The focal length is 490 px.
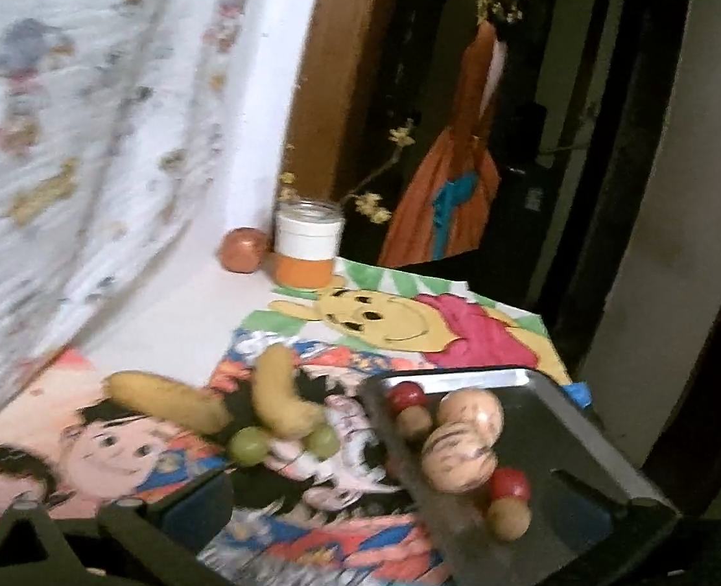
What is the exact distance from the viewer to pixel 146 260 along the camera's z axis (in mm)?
424

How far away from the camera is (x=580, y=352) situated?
1791mm

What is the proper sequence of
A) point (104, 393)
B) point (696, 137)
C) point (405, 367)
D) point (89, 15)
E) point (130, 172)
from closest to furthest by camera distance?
1. point (89, 15)
2. point (104, 393)
3. point (130, 172)
4. point (405, 367)
5. point (696, 137)

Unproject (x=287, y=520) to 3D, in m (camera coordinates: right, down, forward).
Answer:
(-0.046, 0.138, 0.270)

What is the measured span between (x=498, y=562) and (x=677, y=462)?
0.90 metres

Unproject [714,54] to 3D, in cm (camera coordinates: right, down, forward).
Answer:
(109.5, -81.6, 108.4)

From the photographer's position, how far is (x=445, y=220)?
4.038 feet

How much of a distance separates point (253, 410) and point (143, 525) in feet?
0.96

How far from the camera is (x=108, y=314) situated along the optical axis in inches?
17.17

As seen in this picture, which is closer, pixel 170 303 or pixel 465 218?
pixel 170 303

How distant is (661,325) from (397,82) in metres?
1.03

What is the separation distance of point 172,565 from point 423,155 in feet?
3.37

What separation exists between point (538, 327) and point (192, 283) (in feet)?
1.59

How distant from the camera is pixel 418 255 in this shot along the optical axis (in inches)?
46.80

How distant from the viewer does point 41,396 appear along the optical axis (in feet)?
1.00

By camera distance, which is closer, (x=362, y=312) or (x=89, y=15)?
(x=89, y=15)

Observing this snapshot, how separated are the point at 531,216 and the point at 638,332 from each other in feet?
2.56

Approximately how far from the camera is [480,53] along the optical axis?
104.7 cm

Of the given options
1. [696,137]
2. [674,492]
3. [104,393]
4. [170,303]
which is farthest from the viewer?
[696,137]

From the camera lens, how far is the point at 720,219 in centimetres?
101.5

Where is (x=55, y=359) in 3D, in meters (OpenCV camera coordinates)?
(-0.251, 0.046, 0.335)

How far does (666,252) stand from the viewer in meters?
1.30
